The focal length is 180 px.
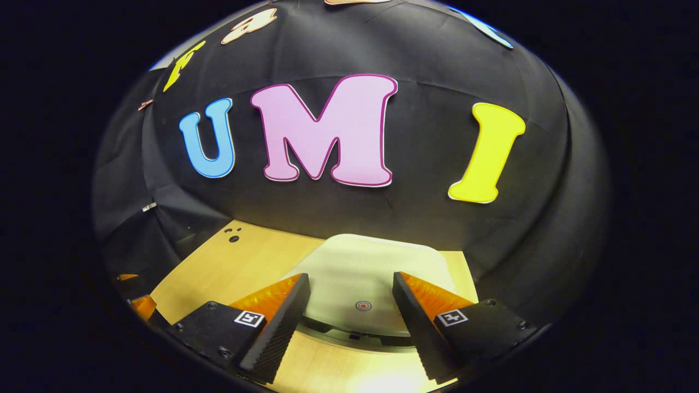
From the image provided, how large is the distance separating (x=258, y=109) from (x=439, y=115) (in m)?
0.435

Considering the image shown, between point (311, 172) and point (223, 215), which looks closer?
point (311, 172)

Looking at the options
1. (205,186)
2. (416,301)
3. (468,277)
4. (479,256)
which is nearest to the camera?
(416,301)

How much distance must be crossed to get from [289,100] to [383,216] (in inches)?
17.16

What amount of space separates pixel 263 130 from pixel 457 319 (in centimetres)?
51.9

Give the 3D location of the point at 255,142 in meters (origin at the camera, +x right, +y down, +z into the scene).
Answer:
(-0.260, -0.190, 0.419)

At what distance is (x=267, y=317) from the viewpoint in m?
0.070

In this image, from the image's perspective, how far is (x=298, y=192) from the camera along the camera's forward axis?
1.683ft

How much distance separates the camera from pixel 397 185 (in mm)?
429

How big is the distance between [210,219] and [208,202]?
147 millimetres

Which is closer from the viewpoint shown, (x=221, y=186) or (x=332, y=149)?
(x=332, y=149)

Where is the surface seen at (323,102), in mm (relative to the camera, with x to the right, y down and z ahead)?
(-55, -248, 327)

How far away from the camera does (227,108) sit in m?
0.350

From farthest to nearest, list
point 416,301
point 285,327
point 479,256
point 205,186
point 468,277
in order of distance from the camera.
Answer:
point 205,186, point 479,256, point 468,277, point 416,301, point 285,327

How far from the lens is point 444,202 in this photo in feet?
1.399

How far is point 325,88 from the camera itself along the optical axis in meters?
0.305

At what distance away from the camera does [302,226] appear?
2.120 ft

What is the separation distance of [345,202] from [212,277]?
1.905 feet

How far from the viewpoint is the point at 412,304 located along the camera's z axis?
0.092m

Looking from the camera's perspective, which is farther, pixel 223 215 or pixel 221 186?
pixel 223 215

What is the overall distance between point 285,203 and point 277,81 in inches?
16.99

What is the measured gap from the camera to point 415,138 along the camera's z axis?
0.341 m

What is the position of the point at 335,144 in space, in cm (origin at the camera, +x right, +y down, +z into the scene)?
(-3.2, -15.1, 38.8)
